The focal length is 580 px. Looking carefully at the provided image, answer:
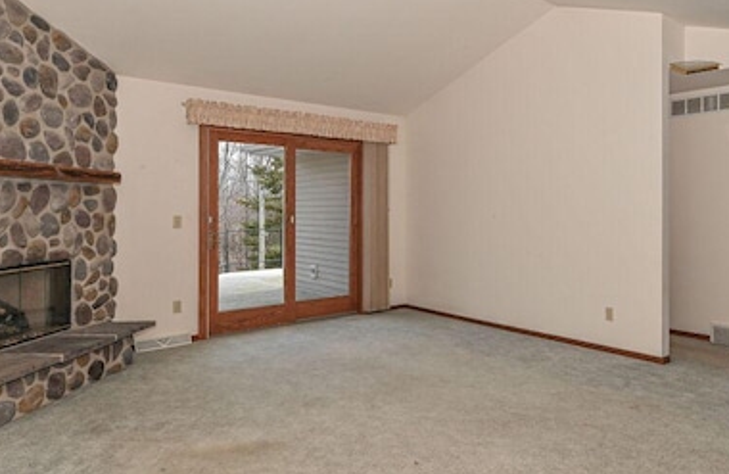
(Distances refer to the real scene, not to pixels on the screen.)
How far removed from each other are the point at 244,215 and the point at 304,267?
826 millimetres

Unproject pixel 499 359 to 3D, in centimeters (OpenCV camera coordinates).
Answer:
(106, 95, 446)

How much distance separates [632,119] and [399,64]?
2.24m

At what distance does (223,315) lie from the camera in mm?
5596

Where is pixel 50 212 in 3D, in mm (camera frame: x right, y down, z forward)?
(-2115, -184, 4360)

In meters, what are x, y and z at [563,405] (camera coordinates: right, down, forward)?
(1.19, 1.00, 3.38)

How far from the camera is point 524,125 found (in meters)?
5.22

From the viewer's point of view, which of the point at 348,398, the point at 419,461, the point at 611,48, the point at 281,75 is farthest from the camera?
the point at 281,75

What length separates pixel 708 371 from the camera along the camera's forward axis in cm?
394

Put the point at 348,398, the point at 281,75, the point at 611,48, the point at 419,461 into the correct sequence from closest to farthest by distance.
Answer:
the point at 419,461
the point at 348,398
the point at 611,48
the point at 281,75

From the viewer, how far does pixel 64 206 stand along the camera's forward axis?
447 centimetres

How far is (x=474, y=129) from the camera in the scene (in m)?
5.77

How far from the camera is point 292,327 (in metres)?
5.83

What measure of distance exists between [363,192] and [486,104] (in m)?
1.66

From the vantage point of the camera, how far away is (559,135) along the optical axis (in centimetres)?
489

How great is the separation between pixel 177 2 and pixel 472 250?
3403mm

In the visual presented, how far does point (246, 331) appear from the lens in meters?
5.70

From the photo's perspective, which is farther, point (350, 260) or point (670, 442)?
point (350, 260)

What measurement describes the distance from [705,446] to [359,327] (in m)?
3.49

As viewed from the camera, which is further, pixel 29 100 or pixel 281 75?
pixel 281 75

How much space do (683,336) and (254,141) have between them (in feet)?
14.5

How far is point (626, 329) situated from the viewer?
14.5 ft

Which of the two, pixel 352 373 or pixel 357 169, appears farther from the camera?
pixel 357 169
